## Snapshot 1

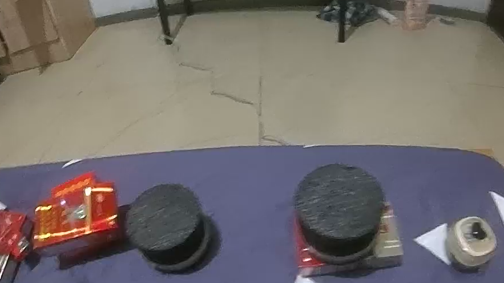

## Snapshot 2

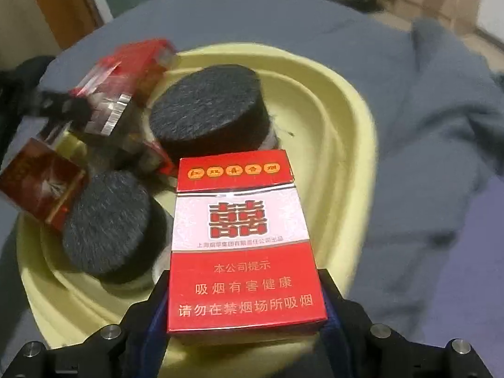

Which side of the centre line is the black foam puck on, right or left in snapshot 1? right
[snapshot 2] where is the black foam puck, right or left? left
